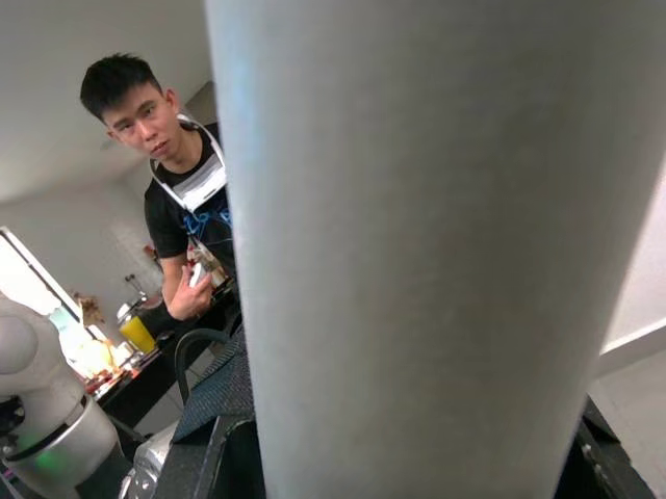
Point (x=504, y=190) has a depth from the camera of 40 millimeters.
From the viewpoint of this photo, point (x=196, y=417) is 66 millimeters away.
Comparing point (x=230, y=411) and point (x=463, y=272), the smaller distance from the camera belongs to point (x=463, y=272).
